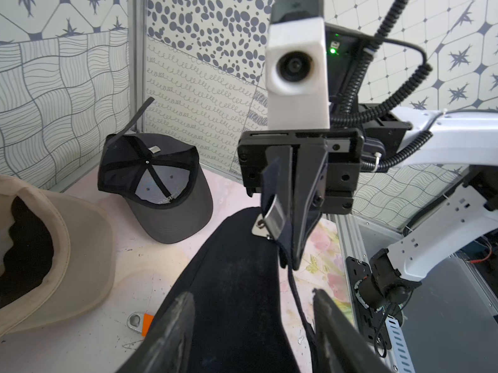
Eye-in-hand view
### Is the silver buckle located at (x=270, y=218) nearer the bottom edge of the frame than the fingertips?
no

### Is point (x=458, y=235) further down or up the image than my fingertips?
up

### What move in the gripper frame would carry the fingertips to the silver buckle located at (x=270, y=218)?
right: 9 millimeters / up: 21 millimeters / forward: 32 millimeters

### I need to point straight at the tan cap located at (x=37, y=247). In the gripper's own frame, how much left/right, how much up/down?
left: 348 millimeters / down: 154 millimeters

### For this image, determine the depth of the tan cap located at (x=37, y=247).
342 millimeters

